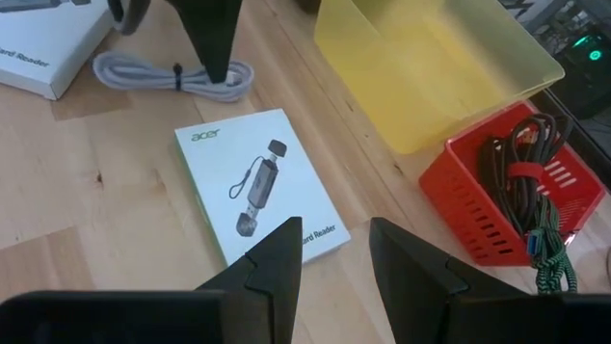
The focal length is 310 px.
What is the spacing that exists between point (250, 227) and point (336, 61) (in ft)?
0.664

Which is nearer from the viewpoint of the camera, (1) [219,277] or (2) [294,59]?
(1) [219,277]

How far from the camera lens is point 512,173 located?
0.915 ft

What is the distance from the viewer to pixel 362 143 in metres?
0.288

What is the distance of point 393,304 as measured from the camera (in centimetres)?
8.5

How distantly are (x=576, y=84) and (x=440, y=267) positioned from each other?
2.923m

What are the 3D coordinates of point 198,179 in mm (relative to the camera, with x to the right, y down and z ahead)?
(-68, 5, 199)

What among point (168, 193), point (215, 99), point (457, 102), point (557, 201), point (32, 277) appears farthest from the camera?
point (457, 102)

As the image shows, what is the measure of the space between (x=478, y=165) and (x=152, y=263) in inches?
12.19

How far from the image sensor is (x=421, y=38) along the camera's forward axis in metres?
0.420

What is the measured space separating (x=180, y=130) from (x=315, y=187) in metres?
0.100

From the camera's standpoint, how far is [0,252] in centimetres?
16.1

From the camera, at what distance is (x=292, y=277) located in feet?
0.263

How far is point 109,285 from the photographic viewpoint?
17.0 centimetres

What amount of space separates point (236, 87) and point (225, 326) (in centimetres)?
24.4

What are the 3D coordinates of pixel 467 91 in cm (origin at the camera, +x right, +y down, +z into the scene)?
(20.7, -10.3, 39.5)

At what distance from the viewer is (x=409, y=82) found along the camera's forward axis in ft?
0.819

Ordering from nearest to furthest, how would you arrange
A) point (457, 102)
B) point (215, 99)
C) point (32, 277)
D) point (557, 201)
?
point (32, 277) < point (215, 99) < point (557, 201) < point (457, 102)

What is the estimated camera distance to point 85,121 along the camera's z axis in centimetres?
20.9

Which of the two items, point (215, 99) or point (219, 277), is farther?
point (215, 99)

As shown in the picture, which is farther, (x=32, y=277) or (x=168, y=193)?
(x=168, y=193)

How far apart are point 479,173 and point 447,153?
4.24 inches

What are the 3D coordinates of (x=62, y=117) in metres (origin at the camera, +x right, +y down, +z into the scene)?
(-0.160, -0.036, 0.205)
